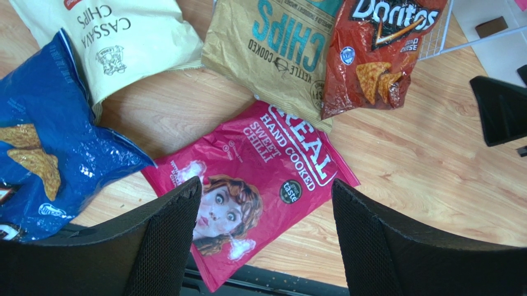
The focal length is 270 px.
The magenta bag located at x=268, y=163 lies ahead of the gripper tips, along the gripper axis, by 133 mm.
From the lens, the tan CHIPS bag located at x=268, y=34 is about 329 mm away.
